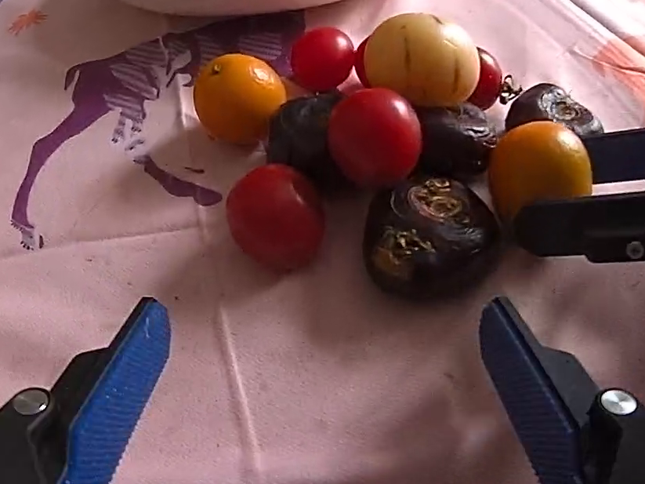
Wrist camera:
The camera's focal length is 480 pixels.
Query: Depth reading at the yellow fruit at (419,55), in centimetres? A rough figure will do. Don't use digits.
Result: Fifteen centimetres.
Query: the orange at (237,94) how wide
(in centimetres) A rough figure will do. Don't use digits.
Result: Three centimetres.
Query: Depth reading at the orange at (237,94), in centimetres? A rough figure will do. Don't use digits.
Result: Eighteen centimetres.
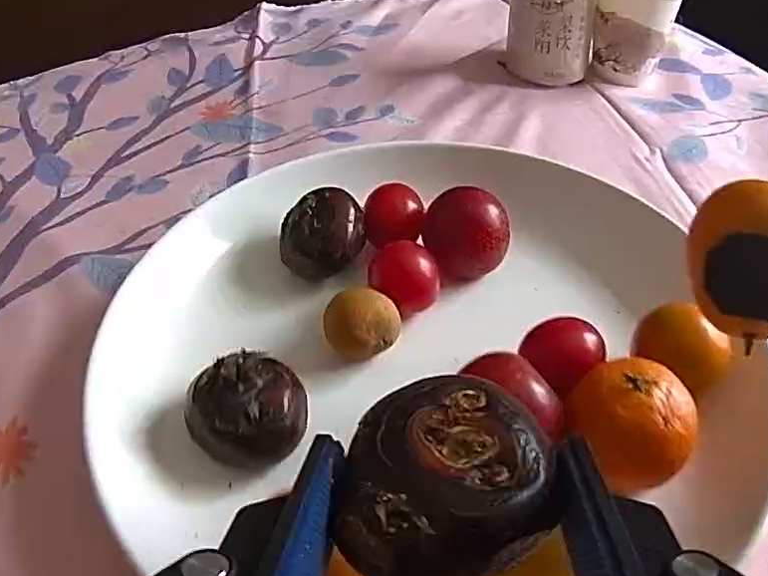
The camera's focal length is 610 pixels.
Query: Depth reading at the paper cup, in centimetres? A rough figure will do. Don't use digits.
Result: Forty centimetres.
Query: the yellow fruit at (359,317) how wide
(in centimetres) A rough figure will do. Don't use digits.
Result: Three centimetres.
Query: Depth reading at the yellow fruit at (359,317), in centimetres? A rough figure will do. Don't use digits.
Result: Twenty-three centimetres.
